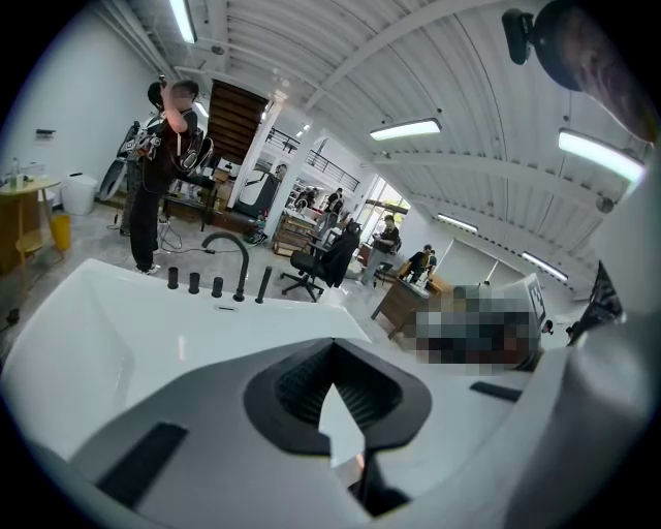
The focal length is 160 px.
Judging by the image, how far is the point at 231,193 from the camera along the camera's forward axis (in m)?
2.414

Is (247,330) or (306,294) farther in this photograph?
(306,294)

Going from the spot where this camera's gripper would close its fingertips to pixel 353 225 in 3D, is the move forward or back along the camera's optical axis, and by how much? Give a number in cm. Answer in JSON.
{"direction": "forward", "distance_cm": 151.2}

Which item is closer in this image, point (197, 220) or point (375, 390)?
point (375, 390)

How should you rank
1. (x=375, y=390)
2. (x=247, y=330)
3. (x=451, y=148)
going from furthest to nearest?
1. (x=451, y=148)
2. (x=247, y=330)
3. (x=375, y=390)

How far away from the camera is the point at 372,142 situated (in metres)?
2.578

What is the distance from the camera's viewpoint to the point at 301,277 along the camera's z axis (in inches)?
81.35

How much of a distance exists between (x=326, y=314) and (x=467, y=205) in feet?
13.298

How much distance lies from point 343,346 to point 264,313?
0.628 m

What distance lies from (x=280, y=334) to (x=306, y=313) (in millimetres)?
193

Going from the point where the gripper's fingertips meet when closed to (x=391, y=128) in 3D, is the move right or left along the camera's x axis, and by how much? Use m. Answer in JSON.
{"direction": "right", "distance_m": 0.750}

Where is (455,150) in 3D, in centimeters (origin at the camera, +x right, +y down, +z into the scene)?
(175.7, -160.1, 154.0)

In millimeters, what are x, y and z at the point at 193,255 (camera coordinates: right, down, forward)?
(-1541, -95, 1422)

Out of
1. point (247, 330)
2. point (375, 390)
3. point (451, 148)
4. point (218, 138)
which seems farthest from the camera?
point (218, 138)

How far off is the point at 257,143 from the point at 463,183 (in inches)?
149.31

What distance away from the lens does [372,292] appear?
2.968m

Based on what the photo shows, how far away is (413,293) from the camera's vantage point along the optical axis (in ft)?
4.853

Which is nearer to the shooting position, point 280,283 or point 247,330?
point 247,330

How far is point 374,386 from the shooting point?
6.8 cm

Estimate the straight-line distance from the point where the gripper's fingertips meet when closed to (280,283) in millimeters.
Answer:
1828

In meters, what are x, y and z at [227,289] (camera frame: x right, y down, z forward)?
(-0.970, 0.242, 1.305)

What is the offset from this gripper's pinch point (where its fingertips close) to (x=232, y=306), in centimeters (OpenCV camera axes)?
(-40.9, 12.0, 45.8)

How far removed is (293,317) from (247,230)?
2.255 meters

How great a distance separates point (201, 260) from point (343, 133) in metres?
3.217

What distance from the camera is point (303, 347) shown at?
87mm

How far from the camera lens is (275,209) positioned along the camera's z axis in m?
2.643

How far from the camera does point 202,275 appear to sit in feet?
4.168
